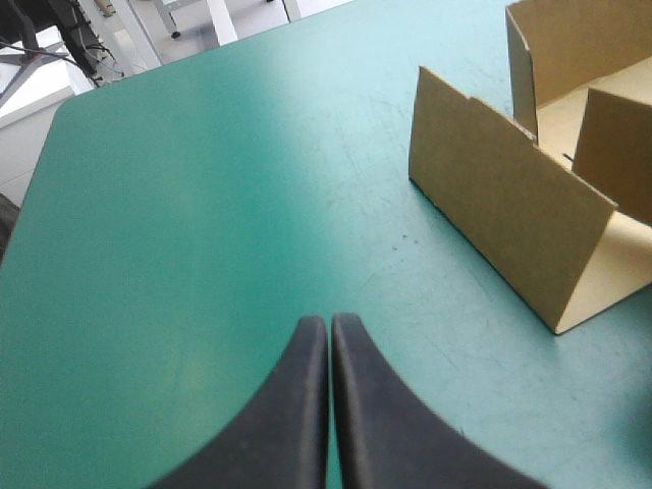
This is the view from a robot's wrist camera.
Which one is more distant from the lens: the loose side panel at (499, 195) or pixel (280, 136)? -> pixel (280, 136)
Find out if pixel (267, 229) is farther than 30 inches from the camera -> no
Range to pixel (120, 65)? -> 73.2 inches
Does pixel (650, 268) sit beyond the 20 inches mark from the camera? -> no
